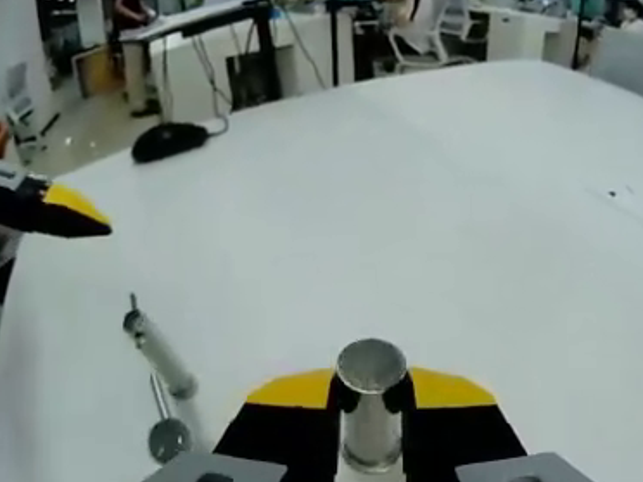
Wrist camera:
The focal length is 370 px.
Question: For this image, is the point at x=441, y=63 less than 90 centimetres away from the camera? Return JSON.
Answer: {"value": false}

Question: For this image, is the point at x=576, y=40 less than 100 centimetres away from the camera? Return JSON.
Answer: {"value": false}

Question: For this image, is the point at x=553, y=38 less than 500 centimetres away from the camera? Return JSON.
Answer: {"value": true}

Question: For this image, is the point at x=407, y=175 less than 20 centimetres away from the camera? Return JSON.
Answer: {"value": false}

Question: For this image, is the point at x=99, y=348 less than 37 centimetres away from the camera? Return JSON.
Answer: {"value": true}

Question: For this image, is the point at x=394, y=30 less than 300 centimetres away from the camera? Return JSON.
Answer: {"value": true}

